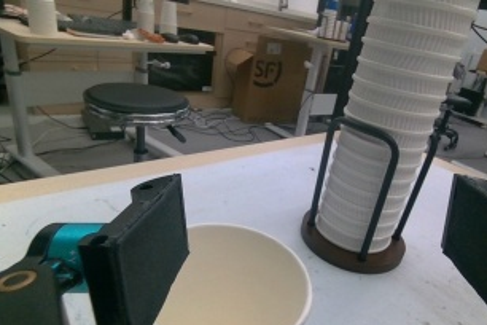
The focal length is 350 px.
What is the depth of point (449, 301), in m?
0.302
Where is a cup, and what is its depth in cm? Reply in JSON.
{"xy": [236, 306], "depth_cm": 18.6}
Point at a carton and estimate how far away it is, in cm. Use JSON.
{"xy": [269, 69], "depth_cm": 259.7}
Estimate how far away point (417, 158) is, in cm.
29.0
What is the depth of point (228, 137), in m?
2.361
